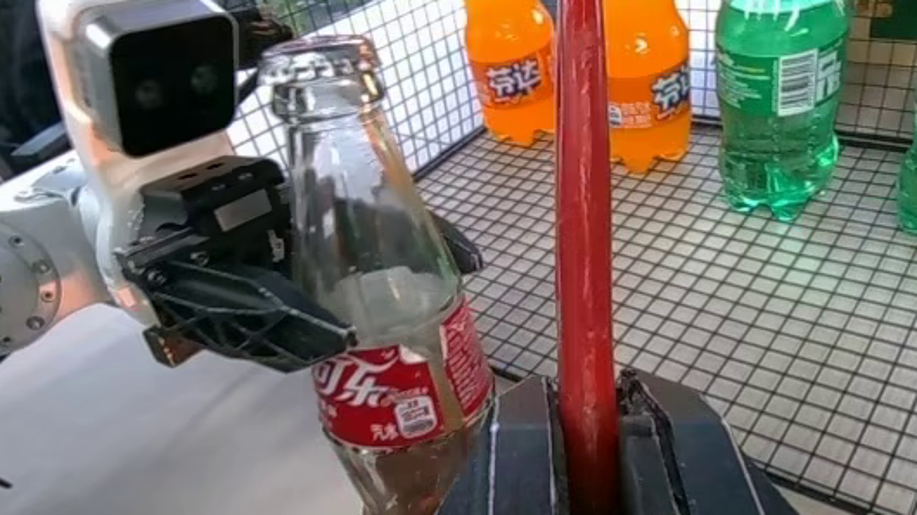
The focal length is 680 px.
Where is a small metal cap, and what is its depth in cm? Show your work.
Position in the image: (320, 76)
Edges: (260, 83), (379, 70)
Span in pixels = √((379 - 260)² + (83 - 70)²) = 120 px
True span ≈ 3.0 cm
Distance from the camera = focal length · true span / span in pixels = 680 · 3.0 / 120 = 17.0 cm
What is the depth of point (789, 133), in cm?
33.0
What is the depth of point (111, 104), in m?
0.202
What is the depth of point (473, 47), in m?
0.446
